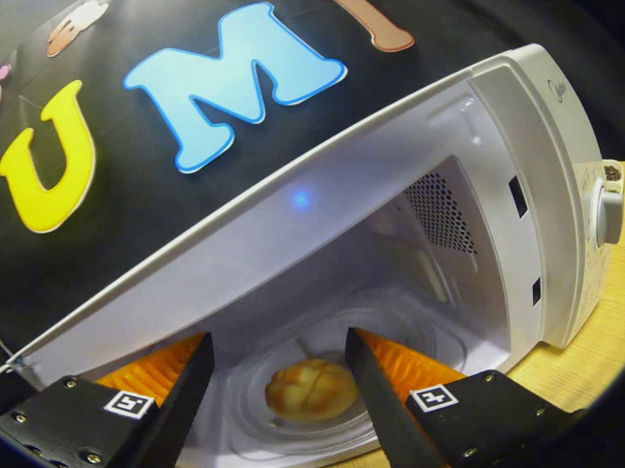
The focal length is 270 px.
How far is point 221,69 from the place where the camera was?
14.71 inches

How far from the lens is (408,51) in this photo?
436mm

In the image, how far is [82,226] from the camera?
363 millimetres

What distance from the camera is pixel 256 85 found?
390 mm

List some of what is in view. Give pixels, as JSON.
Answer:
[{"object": "bread roll", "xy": [310, 389]}, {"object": "glass turntable", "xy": [254, 426]}, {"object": "open microwave", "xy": [514, 190]}]

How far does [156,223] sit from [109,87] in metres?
0.33

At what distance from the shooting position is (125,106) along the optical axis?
1.157 feet

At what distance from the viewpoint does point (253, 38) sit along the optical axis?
0.37m

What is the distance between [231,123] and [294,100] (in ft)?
0.37

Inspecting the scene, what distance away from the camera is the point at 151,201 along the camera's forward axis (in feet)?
1.28

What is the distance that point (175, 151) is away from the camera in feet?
1.27

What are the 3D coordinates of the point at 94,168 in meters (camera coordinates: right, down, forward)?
(-0.376, -0.132, 0.355)

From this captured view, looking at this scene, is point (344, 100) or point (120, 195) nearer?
point (120, 195)

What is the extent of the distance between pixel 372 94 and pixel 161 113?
14.85 inches

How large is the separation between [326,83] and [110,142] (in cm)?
40.0

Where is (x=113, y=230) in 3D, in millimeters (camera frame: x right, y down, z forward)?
(-338, -5, 379)
